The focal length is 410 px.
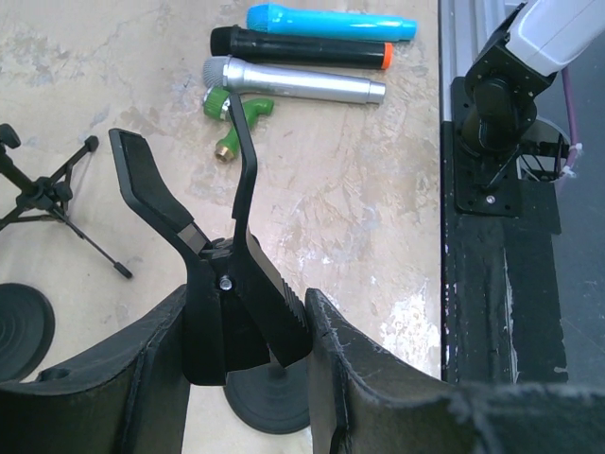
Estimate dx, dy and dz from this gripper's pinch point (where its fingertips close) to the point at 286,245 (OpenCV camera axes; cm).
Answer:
(0.0, -0.5, 30.8)

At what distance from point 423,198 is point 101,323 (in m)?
0.384

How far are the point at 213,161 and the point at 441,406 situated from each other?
19.16 inches

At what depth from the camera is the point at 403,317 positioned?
1.397 ft

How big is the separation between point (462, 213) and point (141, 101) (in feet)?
1.421

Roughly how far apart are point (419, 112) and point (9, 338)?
0.540m

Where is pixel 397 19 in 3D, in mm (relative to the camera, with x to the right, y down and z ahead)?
(131, -288, 573)

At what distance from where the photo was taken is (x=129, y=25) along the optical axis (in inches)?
23.59

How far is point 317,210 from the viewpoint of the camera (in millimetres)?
475

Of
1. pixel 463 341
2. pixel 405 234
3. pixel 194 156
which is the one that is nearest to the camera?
pixel 463 341

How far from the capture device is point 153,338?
0.093 m

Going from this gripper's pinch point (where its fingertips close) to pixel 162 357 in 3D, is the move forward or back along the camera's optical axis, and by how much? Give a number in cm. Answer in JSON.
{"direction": "back", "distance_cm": 5.4}

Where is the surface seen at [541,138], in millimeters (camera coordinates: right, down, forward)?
(291, -108, 516)

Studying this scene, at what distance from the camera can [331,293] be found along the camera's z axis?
1.423ft

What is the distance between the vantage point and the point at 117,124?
1.708ft

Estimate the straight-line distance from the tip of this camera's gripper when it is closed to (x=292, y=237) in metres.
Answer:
0.313

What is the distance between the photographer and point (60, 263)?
17.23 inches

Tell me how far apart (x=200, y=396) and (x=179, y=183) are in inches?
9.59

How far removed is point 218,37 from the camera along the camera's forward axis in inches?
21.08

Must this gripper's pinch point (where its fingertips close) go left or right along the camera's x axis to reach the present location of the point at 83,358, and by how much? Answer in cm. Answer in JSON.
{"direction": "left", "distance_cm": 2.7}

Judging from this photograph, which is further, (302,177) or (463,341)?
(302,177)

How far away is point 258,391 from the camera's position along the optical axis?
37.5 centimetres

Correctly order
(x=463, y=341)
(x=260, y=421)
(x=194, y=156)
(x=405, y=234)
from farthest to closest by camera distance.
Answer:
(x=194, y=156)
(x=405, y=234)
(x=463, y=341)
(x=260, y=421)

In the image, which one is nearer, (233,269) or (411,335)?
(233,269)

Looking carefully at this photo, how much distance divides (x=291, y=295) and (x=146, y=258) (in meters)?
0.362

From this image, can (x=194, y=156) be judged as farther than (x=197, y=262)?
Yes

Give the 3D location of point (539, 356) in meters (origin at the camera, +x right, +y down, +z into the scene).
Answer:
(0.229, 0.125, 0.406)
